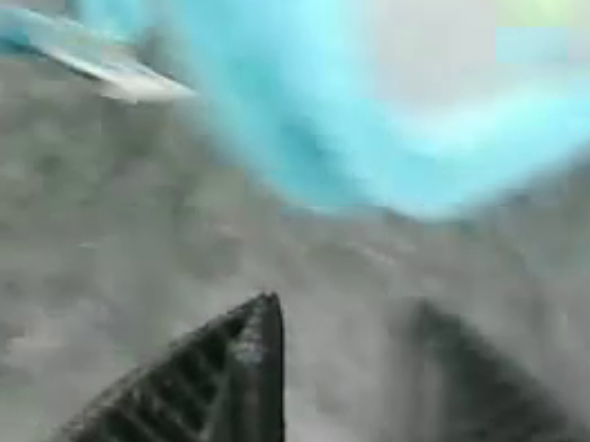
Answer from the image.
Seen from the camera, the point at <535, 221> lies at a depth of 0.246 m.
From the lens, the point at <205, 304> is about 0.232 m away.
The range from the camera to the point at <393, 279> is 0.239 m.
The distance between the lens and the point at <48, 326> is 0.226 m.
